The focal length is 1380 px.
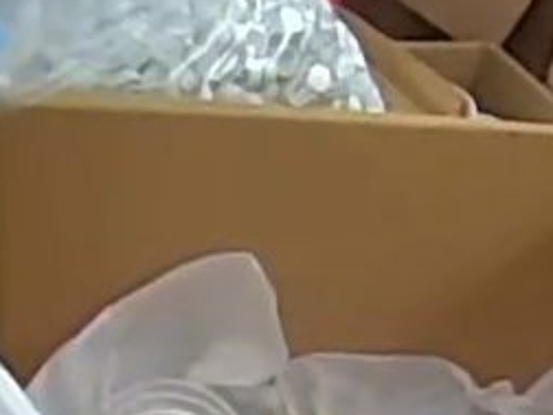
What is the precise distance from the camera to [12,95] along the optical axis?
0.852 meters

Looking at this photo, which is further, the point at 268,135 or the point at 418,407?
the point at 418,407

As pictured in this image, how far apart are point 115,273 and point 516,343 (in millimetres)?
297

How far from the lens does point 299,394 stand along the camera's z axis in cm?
96.9

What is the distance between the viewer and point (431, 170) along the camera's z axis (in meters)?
0.890

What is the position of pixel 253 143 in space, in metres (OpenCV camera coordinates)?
(-0.015, -0.040, 0.864)

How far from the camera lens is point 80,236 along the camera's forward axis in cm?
90.7

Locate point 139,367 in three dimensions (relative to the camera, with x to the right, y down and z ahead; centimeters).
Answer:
(-9.4, 11.0, 94.0)

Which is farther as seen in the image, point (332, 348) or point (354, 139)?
point (332, 348)

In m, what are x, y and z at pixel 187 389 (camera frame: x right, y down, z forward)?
(-0.058, 0.118, 0.886)

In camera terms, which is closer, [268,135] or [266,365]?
[268,135]

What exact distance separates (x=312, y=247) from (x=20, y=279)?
200 mm

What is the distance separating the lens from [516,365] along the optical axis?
1.010 meters

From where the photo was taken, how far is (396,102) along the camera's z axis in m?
1.108

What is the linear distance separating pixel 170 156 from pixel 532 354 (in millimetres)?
322

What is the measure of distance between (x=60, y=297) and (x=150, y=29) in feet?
0.649

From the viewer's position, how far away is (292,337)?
3.243 ft

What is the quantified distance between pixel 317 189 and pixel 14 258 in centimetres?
21.0

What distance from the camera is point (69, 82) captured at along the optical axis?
2.871ft

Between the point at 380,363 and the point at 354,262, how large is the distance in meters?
0.094

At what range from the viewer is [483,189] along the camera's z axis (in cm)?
90.6
